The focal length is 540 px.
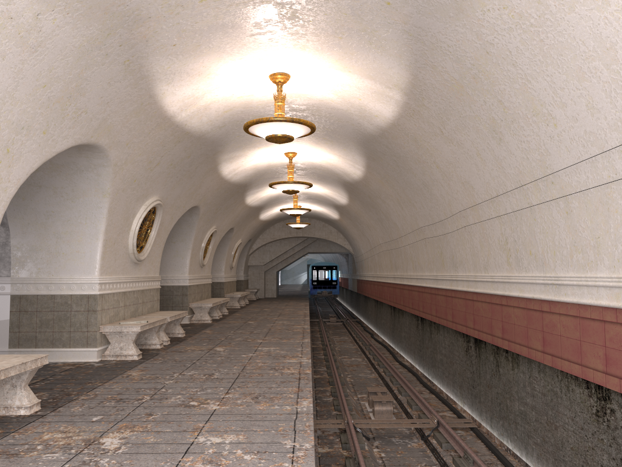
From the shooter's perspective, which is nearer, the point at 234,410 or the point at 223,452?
the point at 223,452

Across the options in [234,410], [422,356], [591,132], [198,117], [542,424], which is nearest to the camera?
[591,132]

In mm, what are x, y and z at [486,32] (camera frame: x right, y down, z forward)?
(1505, -1718, 4610)

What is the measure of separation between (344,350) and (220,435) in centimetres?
1291

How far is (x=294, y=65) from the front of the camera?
7127 millimetres

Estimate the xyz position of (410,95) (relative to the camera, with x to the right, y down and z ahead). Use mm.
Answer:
(1256, -1741, 6815)

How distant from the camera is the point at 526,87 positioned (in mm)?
4729

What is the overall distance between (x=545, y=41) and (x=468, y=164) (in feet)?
9.53

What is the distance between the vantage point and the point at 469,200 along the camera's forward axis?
7.56 metres

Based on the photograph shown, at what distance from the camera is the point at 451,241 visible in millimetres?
9048

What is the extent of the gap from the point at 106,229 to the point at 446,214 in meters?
5.36

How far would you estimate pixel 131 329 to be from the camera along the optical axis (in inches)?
314

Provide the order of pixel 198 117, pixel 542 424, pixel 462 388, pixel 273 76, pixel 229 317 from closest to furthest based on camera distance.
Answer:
pixel 542 424 < pixel 273 76 < pixel 198 117 < pixel 462 388 < pixel 229 317

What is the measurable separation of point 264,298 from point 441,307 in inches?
735

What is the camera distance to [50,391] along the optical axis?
19.1ft

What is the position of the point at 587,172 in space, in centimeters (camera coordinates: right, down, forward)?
(231, -50, 449)

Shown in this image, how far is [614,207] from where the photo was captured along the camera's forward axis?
13.9ft

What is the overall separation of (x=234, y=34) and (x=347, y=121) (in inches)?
134

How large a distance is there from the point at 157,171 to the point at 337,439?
506 cm

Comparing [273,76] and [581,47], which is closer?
[581,47]

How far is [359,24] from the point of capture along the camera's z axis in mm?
5684

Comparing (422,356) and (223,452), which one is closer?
(223,452)

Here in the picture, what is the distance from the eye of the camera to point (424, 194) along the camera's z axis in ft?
31.5
